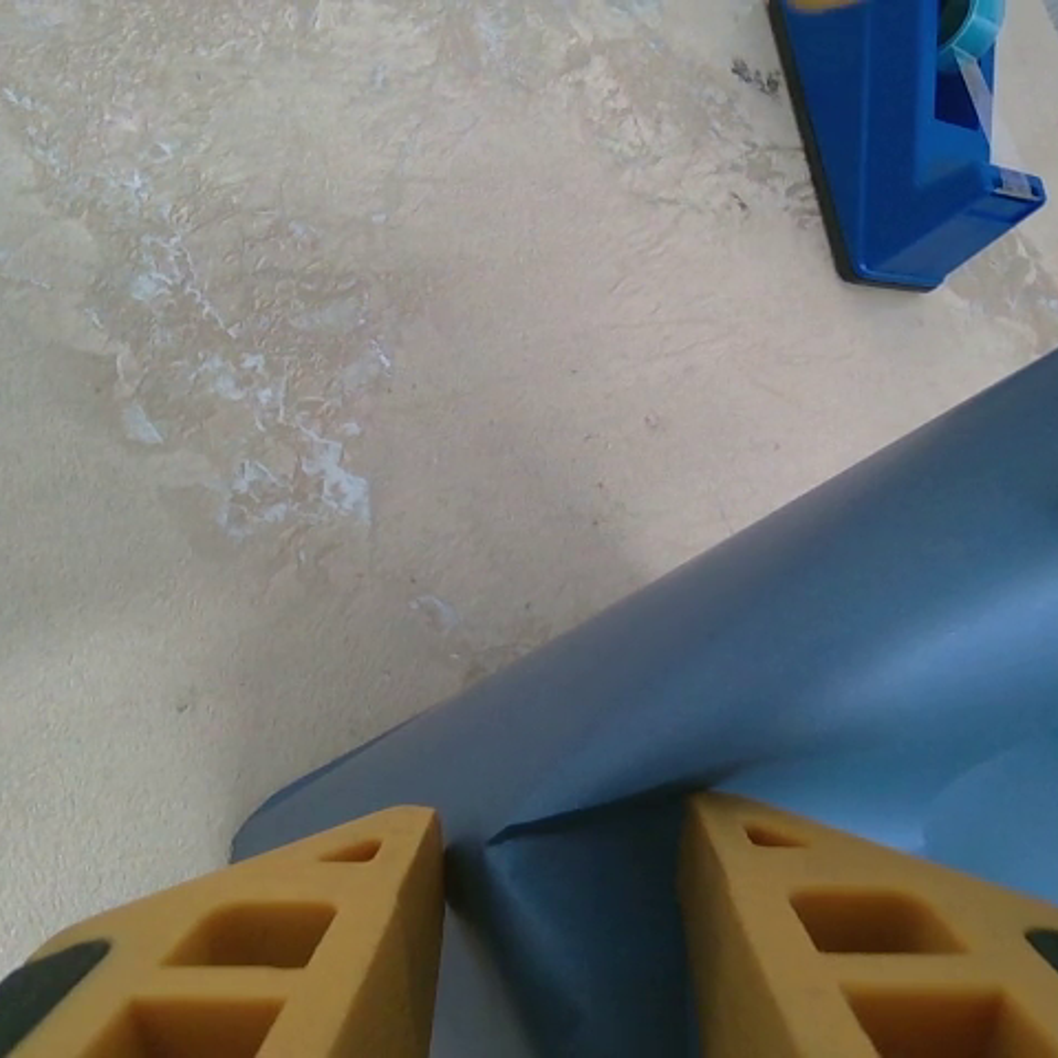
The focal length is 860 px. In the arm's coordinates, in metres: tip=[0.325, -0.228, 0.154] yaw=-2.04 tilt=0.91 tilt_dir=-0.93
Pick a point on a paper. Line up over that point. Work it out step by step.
Paper: at (889, 596)
Where the gripper would land: (556, 836)
Gap right in the picture ≈ 0.016 m
Gap up in the picture ≈ 0.022 m
Picture right, in the arm's axes = (cos(yaw), sin(yaw)) = (cos(-2.04), sin(-2.04)) = (-0.452, -0.892)
Picture up, in the arm's axes = (-sin(yaw), cos(yaw)) = (0.892, -0.452)
Move = gap right × picture right + gap up × picture up = 0.016 × (-0.452, -0.892) + 0.022 × (0.892, -0.452) = (0.012, -0.024) m
New position = tip + move = (0.325, -0.228) + (0.012, -0.024) = (0.337, -0.252) m
Length of the move = √(0.012² + (-0.024)²) = 0.027 m
Already lined up (within 0.02 m)? 0.027 ≥ 0.02, so no
